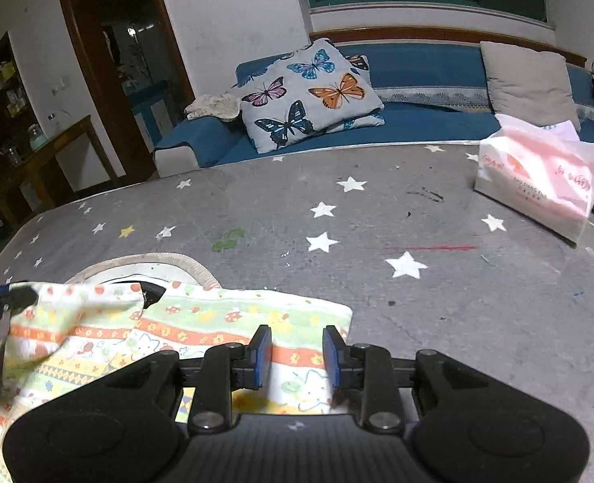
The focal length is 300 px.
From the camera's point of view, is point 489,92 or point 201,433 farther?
point 489,92

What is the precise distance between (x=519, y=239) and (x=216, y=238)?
0.28 metres

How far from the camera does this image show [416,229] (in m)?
0.24

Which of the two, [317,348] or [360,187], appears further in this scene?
[360,187]

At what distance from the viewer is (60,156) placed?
208.2 cm

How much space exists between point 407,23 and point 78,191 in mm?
3161

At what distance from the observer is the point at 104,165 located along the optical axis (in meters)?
2.14

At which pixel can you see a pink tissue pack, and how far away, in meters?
(539, 182), 0.194 meters

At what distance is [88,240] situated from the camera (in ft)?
1.18

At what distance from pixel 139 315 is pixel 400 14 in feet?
7.55

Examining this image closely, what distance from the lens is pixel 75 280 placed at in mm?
291

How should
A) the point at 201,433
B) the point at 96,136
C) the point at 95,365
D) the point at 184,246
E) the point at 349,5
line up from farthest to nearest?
1. the point at 96,136
2. the point at 349,5
3. the point at 184,246
4. the point at 95,365
5. the point at 201,433

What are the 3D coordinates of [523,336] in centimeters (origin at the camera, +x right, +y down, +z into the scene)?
(14.5, 5.8, 14.5)

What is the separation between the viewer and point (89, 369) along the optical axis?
19.0cm

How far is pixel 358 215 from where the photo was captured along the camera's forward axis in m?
0.27

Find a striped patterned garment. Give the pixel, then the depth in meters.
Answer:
(223,323), 0.200 meters

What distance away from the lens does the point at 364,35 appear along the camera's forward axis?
1539 mm

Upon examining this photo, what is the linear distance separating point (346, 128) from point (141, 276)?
3.906ft

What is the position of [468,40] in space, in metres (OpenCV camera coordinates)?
(1.122, -1.345, 1.409)
